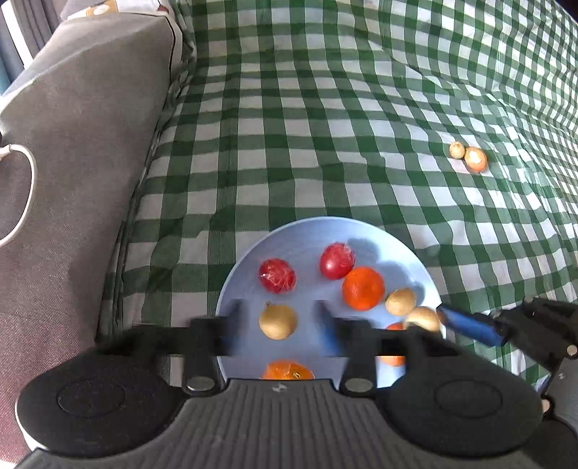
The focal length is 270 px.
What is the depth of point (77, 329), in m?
0.13
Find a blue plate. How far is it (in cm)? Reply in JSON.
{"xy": [300, 243], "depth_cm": 23.7}
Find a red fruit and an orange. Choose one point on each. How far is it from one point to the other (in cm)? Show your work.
Red fruit: pixel (338, 258), depth ≈ 22.3 cm
Orange: pixel (362, 289), depth ≈ 20.7 cm
Difference across the image ≈ 3.0 cm
Depth difference = 22.3 - 20.7 = 1.6 cm
Straight-line distance = sqrt(difference across the image^2 + depth difference^2) = sqrt(3.0^2 + 1.6^2) = 3.4 cm
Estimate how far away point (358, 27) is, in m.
0.37
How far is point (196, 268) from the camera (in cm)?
23.2
